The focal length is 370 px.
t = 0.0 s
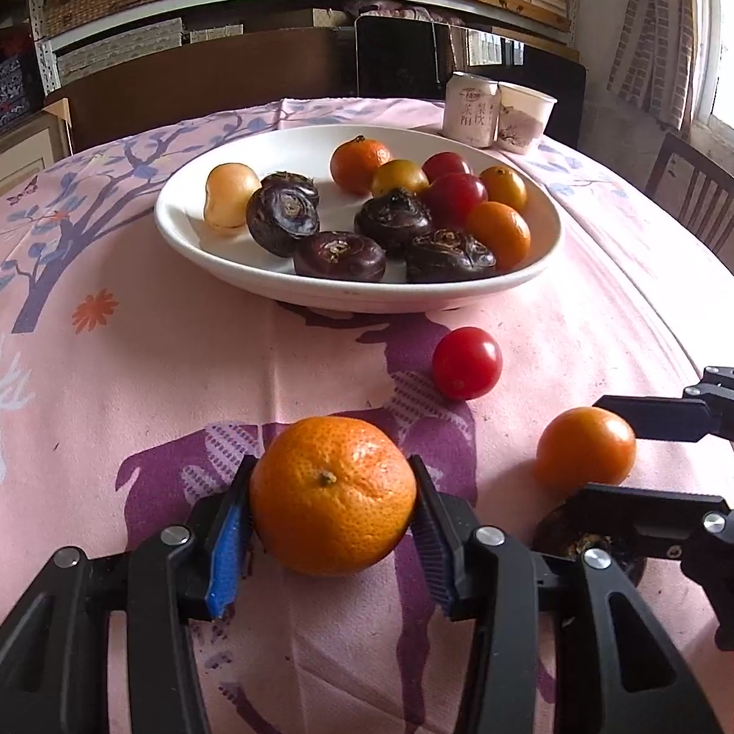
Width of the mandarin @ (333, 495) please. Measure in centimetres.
4.5 cm.
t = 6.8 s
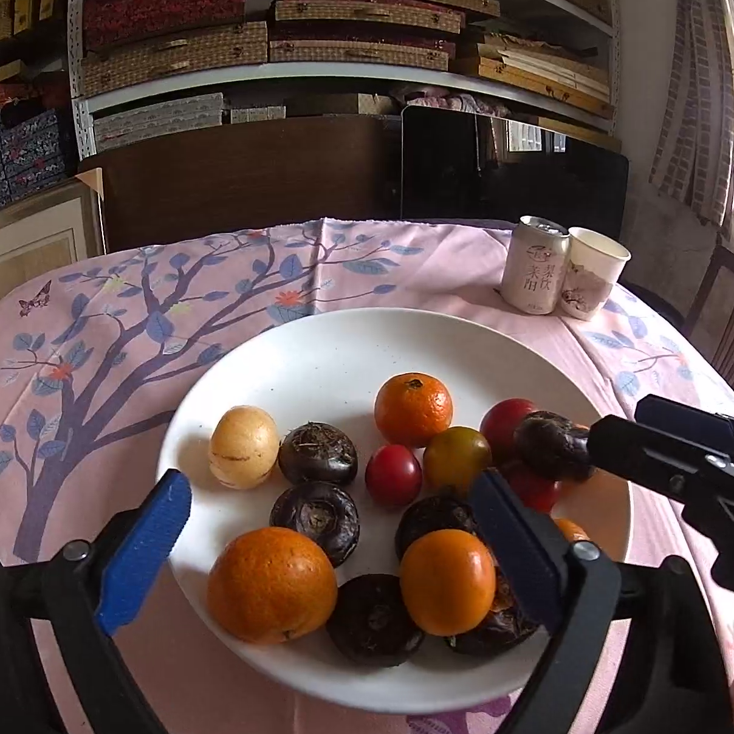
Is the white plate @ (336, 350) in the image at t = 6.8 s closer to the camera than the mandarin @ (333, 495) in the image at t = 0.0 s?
No.
